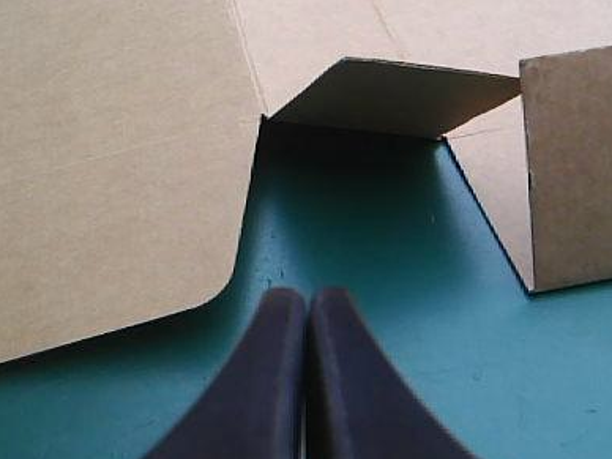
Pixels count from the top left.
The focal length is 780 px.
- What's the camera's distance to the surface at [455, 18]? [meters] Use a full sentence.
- The surface at [455, 18] appears at a camera distance of 0.474 meters.
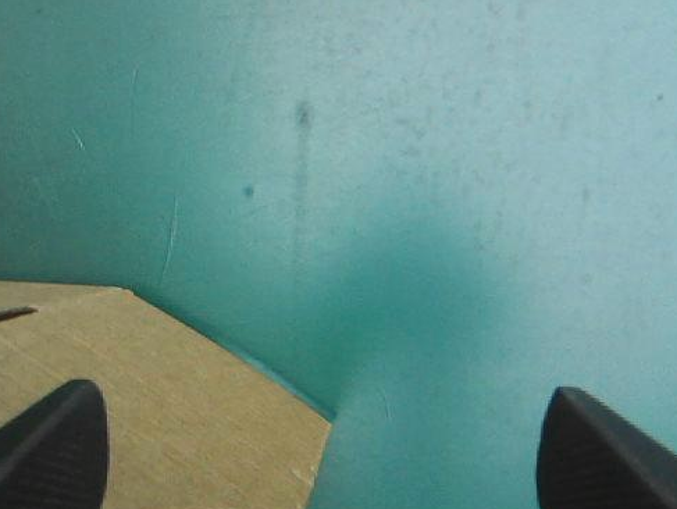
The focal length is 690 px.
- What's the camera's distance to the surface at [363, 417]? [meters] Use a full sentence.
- The surface at [363, 417] appears at a camera distance of 0.275 meters.
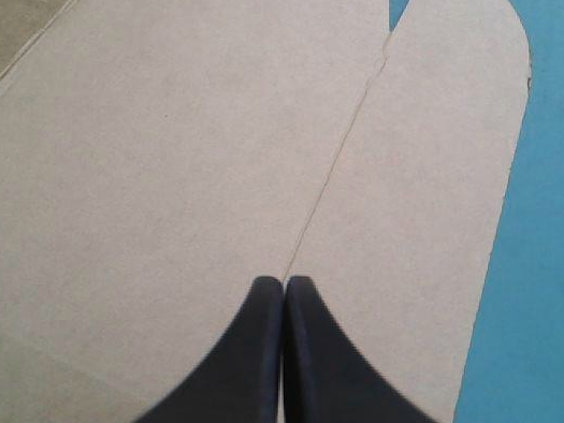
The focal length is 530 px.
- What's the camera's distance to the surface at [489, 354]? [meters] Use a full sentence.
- The surface at [489, 354] appears at a camera distance of 0.279 meters.
